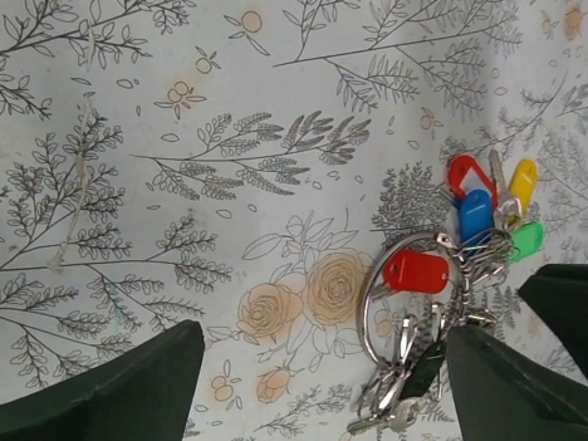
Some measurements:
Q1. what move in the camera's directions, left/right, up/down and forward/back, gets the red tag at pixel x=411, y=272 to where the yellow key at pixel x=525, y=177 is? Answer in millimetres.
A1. Right 82 millimetres / up 62 millimetres / forward 48 millimetres.

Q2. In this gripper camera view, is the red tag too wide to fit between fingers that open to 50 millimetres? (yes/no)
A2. No.

